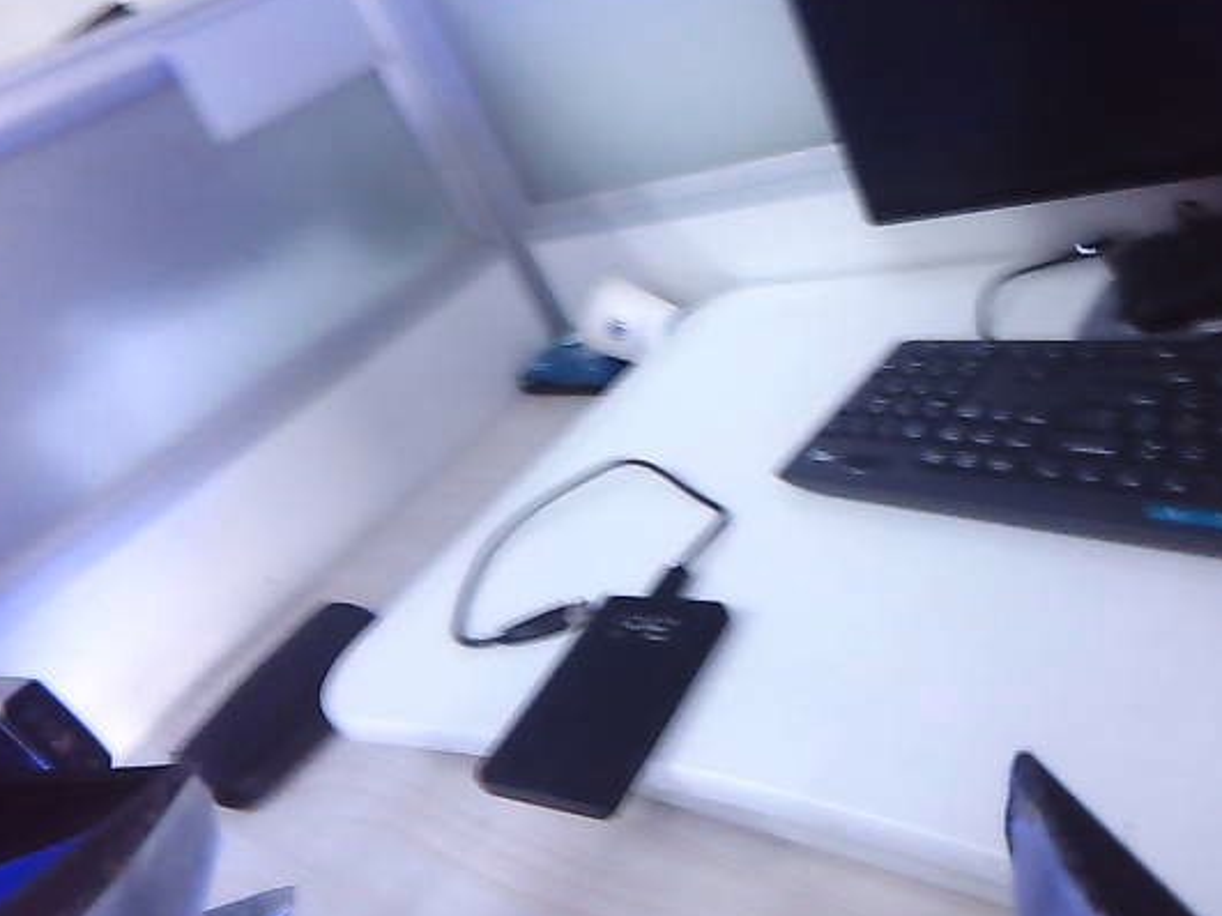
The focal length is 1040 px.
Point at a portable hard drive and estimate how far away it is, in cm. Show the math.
Pixel: (578, 742)
Edges: (537, 803), (687, 599)
Span in pixels = √((687 − 537)² + (803 − 599)²) = 253 px
Physical span ≈ 11.8 cm
Depth = focal length × physical span / span in pixels = 1040 × 11.8 / 253 = 48.5 cm
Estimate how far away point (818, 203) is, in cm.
81.2
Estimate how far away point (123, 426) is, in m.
0.78
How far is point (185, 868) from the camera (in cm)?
8.2
